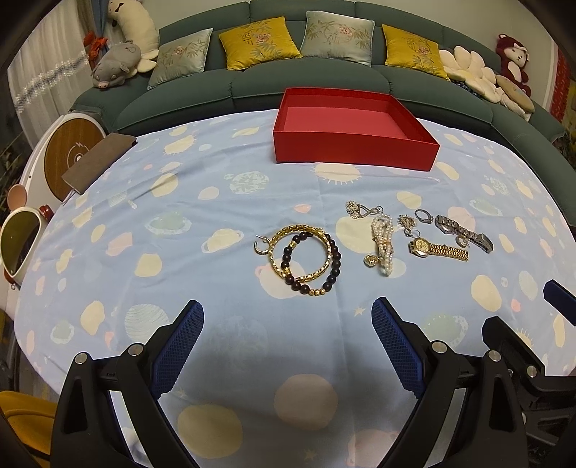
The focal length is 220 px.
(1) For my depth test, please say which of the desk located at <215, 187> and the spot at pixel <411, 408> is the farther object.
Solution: the desk located at <215, 187>
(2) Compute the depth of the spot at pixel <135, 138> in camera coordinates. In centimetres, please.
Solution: 43.2 centimetres
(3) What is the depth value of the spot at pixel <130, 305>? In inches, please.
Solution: 7.1 inches
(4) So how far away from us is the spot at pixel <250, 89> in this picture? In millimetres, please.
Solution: 786 millimetres
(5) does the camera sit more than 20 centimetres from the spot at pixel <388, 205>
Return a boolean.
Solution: true
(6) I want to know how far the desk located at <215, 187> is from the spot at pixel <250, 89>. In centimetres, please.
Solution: 77.5 centimetres
